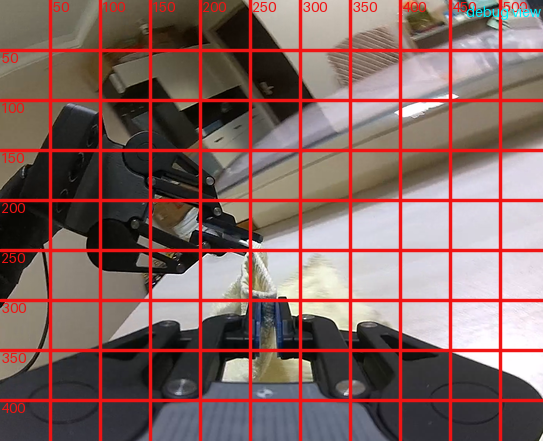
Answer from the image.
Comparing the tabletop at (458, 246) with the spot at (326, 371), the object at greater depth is the tabletop at (458, 246).
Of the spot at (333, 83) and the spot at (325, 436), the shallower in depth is the spot at (325, 436).
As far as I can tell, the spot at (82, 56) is 198.9 cm from the camera.
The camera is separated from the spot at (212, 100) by 292.5 cm.
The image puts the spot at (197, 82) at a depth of 267.3 cm.
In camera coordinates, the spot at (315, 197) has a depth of 35.0 cm.
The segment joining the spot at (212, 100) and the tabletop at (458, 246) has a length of 313.6 cm.
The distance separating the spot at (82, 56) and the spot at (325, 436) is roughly 313.3 cm.
